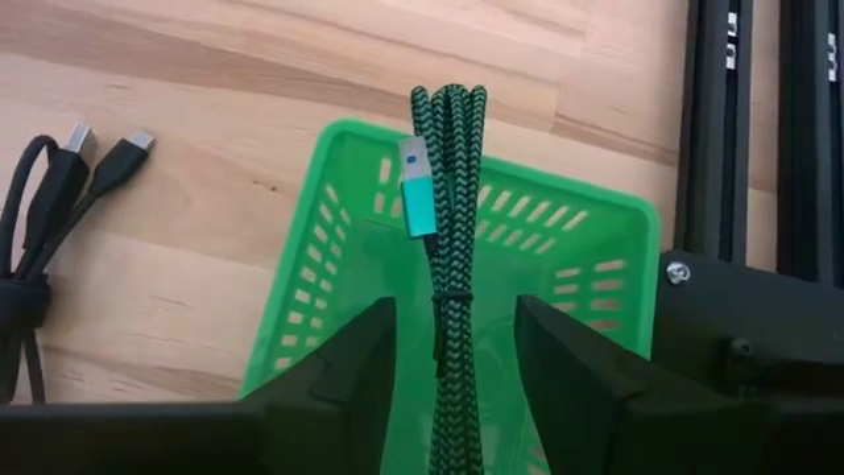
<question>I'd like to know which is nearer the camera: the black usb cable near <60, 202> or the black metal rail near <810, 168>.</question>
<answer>black usb cable</answer>
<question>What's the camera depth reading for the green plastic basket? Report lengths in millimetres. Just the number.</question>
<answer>163</answer>
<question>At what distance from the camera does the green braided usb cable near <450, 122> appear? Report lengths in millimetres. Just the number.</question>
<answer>109</answer>
